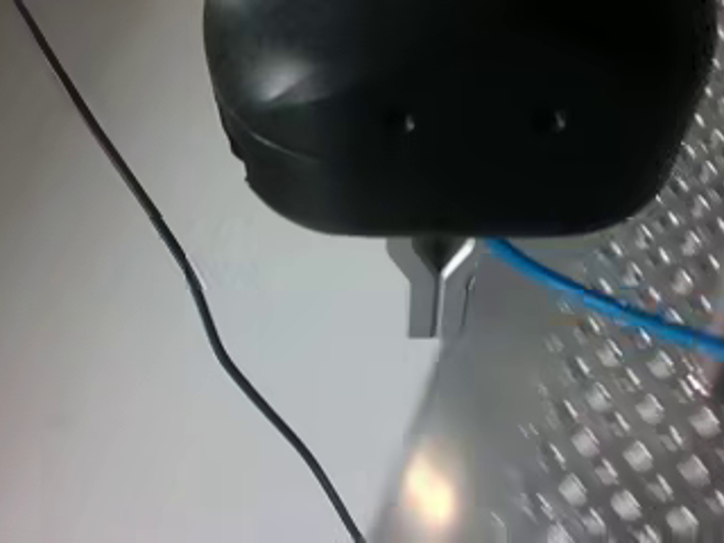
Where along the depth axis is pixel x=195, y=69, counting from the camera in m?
~0.491 meters
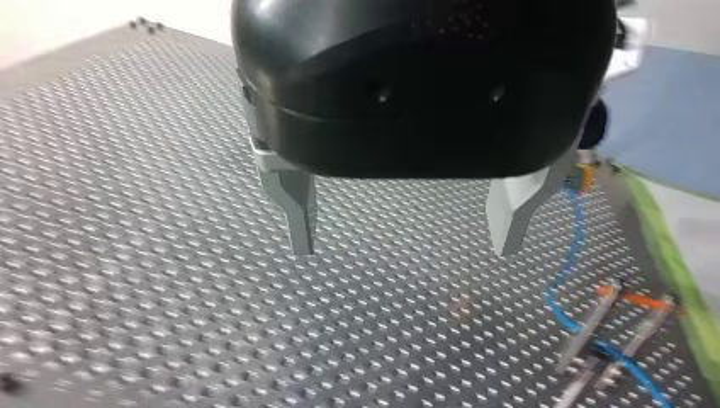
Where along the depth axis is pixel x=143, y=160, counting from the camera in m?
~0.525 meters
